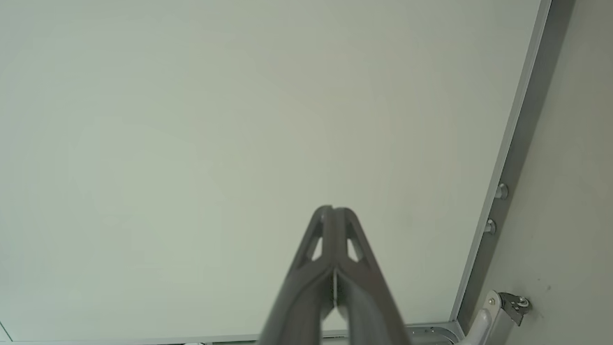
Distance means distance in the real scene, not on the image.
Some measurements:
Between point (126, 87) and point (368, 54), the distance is 16.6 inches.
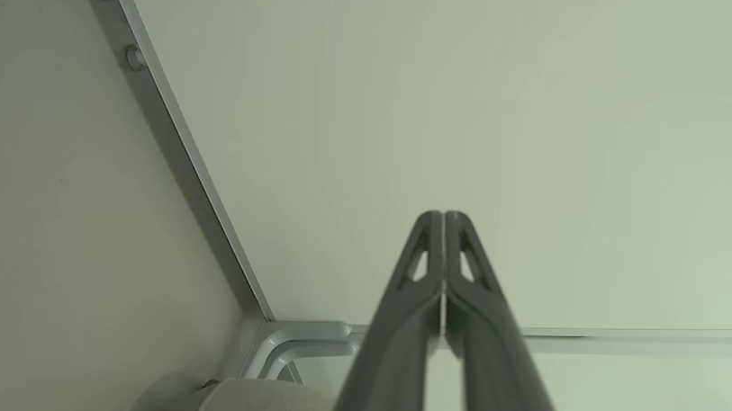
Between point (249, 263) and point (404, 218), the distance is 13.0 inches.
